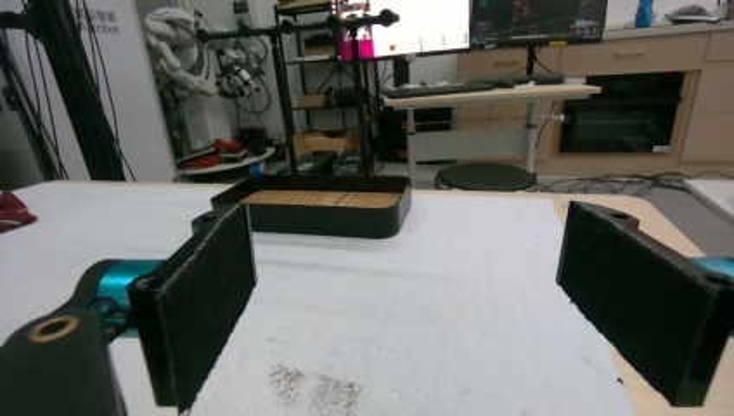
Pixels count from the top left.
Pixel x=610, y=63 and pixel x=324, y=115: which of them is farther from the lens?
Pixel x=324, y=115

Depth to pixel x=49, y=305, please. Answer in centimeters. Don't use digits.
Twenty-eight centimetres

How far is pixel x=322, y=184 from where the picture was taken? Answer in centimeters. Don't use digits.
Forty-five centimetres

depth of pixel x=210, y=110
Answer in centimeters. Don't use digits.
Two hundred ninety-six centimetres

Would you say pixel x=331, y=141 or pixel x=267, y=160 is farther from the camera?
Pixel x=267, y=160

